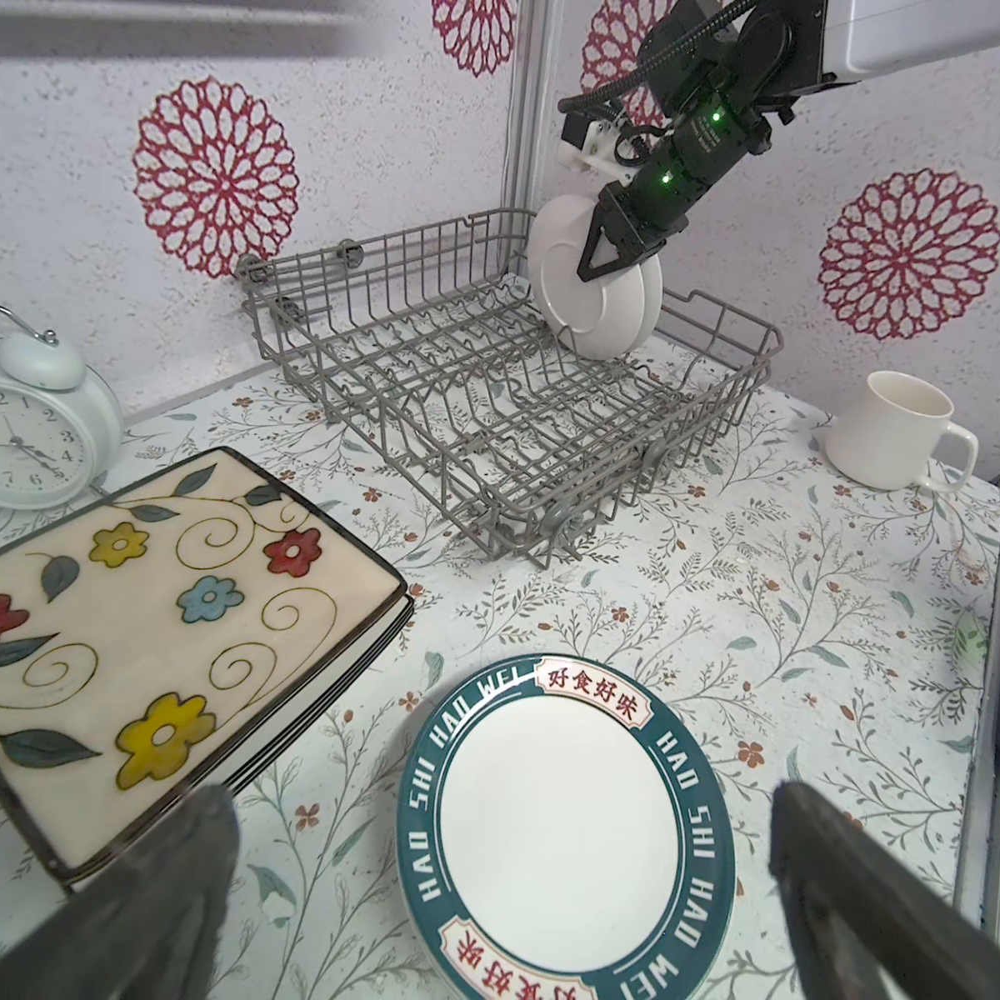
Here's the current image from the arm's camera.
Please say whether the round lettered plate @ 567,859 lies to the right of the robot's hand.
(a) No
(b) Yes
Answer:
b
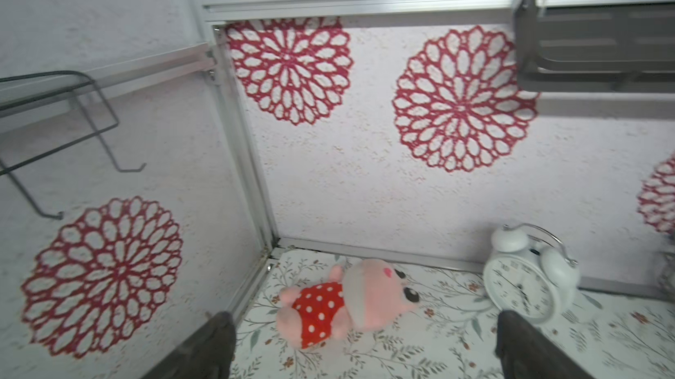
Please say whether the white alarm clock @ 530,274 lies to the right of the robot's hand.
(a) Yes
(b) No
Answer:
a
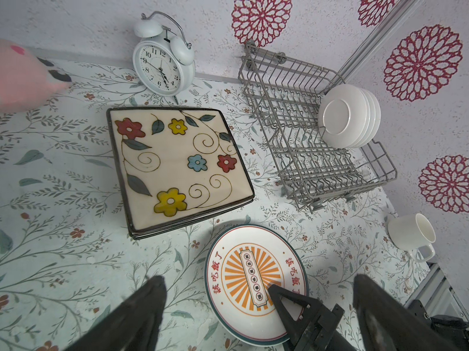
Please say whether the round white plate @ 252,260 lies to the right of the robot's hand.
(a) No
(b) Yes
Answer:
a
